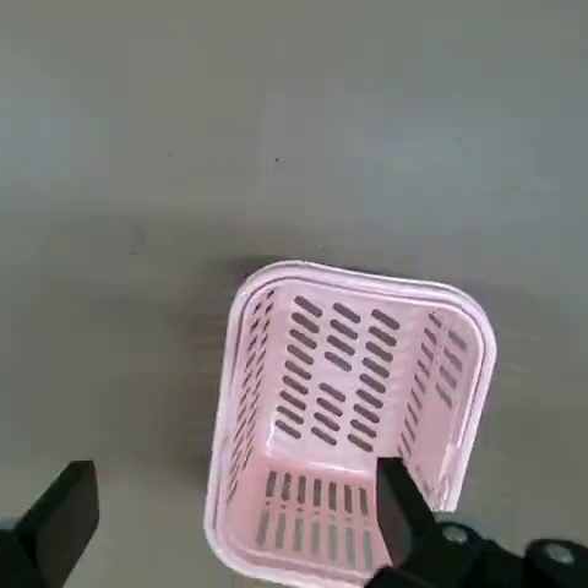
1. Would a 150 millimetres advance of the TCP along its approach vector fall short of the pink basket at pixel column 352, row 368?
yes
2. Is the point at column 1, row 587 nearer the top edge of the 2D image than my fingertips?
no
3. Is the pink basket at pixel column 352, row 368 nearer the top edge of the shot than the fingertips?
yes
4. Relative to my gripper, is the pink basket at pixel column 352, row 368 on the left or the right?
right
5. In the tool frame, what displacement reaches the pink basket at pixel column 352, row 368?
99 millimetres to the right, 65 millimetres down, 354 millimetres forward
